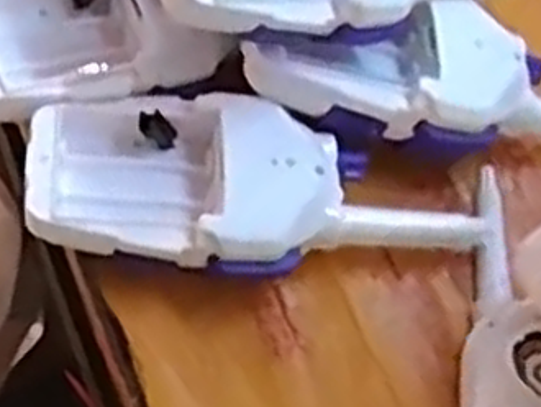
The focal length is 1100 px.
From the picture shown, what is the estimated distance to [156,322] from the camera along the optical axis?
386mm

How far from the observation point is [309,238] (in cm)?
38.6

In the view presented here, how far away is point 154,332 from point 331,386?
0.215ft

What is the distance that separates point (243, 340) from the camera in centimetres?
39.2

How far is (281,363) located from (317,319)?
22mm

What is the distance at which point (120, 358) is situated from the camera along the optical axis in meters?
0.379

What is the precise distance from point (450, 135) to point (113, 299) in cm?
13.9

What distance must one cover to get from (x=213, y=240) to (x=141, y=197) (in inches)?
1.38

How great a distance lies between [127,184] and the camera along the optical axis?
39.6 cm

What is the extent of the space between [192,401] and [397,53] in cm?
15.7

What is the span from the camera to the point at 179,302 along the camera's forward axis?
39.2 centimetres

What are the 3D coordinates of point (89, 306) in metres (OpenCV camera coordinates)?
(-0.064, 0.036, 0.388)

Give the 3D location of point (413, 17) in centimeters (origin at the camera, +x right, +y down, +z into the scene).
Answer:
(5.5, -7.1, 43.2)

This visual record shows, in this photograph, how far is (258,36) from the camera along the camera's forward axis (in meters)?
0.388

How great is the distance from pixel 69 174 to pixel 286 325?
0.095 m

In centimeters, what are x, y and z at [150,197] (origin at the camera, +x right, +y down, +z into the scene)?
(-4.3, -0.2, 39.4)

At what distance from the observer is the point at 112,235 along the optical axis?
0.378 metres

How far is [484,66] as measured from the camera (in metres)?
0.418
